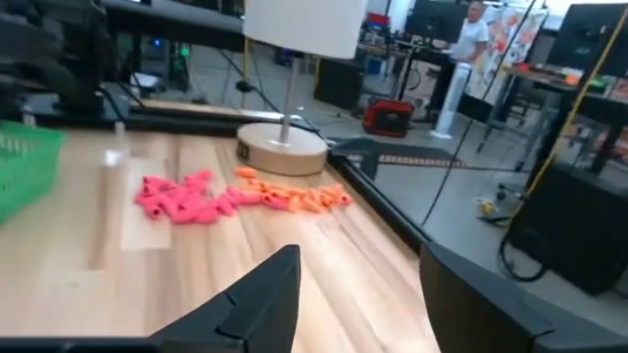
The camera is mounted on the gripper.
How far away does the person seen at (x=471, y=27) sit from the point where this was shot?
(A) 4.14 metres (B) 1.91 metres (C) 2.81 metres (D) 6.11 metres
(A) 4.14 metres
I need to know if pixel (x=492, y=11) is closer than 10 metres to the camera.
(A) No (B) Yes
(B) Yes
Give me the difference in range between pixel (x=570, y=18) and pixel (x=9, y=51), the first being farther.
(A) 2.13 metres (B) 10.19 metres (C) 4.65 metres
(A) 2.13 metres
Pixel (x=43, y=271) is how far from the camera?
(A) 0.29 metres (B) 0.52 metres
(A) 0.29 metres
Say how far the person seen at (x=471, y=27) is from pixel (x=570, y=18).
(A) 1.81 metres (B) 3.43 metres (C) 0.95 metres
(A) 1.81 metres
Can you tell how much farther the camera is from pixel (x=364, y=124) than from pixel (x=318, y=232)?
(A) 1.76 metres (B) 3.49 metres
(B) 3.49 metres
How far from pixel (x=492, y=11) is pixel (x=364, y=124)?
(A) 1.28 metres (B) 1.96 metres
(B) 1.96 metres
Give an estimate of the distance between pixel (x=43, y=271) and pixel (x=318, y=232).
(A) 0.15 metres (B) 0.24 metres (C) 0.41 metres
(B) 0.24 metres
